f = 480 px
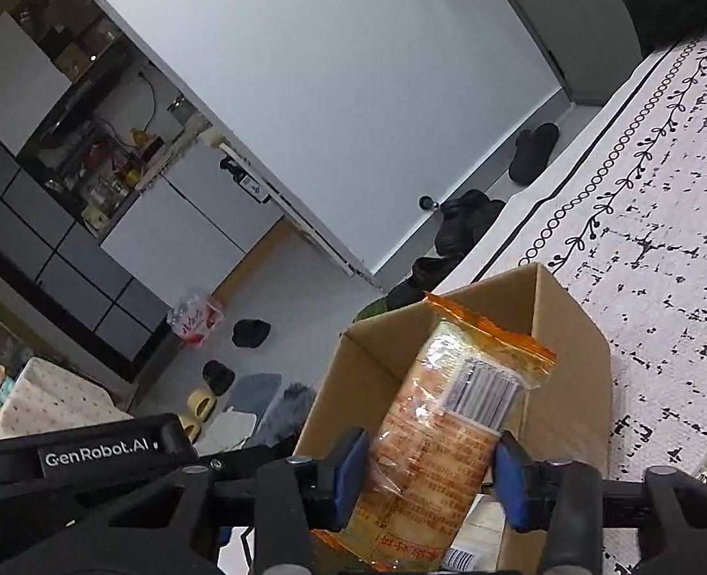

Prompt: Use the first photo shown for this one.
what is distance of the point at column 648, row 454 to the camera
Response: The depth is 7.7 inches.

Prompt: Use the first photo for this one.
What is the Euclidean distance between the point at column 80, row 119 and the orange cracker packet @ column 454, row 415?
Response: It comes to 111.2 inches.

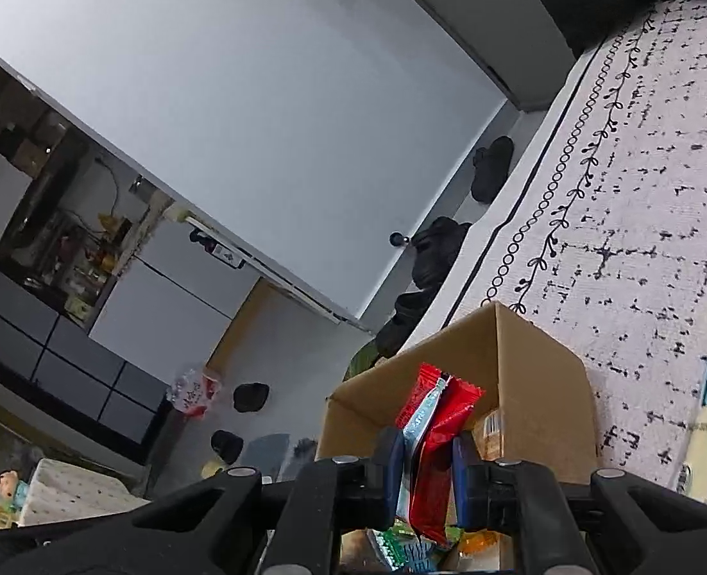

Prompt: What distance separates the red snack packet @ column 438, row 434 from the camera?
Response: The red snack packet @ column 438, row 434 sits about 5.0 inches away.

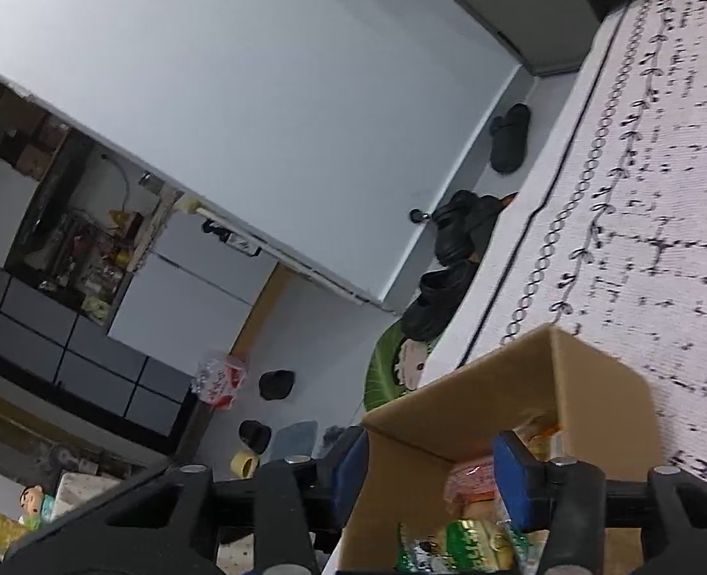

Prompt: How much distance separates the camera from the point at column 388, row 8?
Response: That's 46.4 inches.

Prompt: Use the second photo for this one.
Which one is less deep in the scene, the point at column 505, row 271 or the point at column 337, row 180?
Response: The point at column 505, row 271, I think.

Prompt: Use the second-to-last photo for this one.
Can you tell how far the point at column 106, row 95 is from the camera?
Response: 40.4 inches or so.

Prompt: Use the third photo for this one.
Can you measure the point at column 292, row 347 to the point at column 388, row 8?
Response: Roughly 50.7 inches.

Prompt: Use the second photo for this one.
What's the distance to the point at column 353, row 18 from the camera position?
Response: 48.2 inches from the camera.

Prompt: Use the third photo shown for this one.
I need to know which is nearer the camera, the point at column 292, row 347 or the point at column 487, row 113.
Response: The point at column 487, row 113.

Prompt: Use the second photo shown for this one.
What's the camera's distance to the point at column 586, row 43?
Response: Looks like 17.6 inches.

